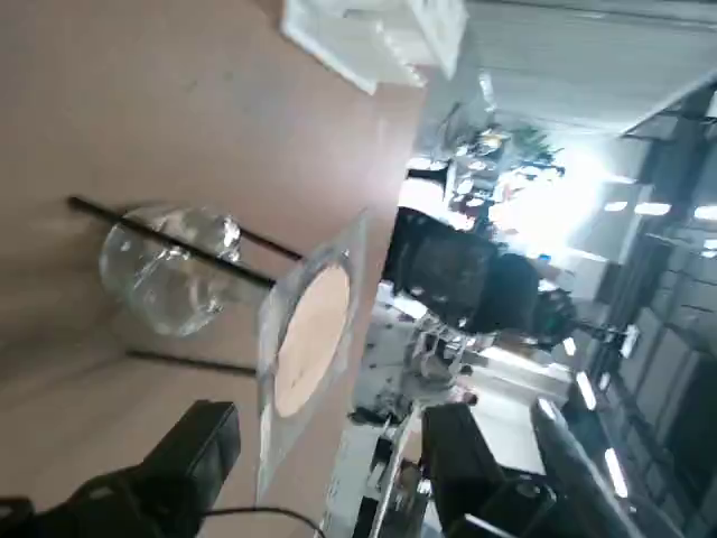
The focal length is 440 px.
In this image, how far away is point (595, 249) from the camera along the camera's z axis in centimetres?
558.4

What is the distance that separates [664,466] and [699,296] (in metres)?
1.78

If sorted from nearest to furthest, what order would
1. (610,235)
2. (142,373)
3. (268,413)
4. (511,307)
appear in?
(268,413), (142,373), (511,307), (610,235)

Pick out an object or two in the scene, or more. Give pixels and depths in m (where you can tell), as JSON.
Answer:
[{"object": "tripod leg", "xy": [169, 241], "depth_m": 0.213}, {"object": "net", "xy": [305, 335]}, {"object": "small clear glass vessel", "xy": [169, 269]}]

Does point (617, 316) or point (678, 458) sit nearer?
point (678, 458)

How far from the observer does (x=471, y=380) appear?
597.6 centimetres

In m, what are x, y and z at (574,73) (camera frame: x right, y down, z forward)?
(2.121, -2.003, 4.296)

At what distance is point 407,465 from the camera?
2.76 metres

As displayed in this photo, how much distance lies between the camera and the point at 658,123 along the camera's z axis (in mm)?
5192

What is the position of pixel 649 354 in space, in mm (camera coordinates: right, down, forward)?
(3421, 966, 5117)

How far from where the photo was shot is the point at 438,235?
1.86 m

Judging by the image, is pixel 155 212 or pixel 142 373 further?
pixel 142 373

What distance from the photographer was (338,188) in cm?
53.7

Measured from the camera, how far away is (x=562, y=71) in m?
4.33

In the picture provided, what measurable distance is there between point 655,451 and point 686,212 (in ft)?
9.03

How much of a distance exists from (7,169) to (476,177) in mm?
5388

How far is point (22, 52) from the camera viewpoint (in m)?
0.18

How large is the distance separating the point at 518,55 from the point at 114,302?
16.018 ft
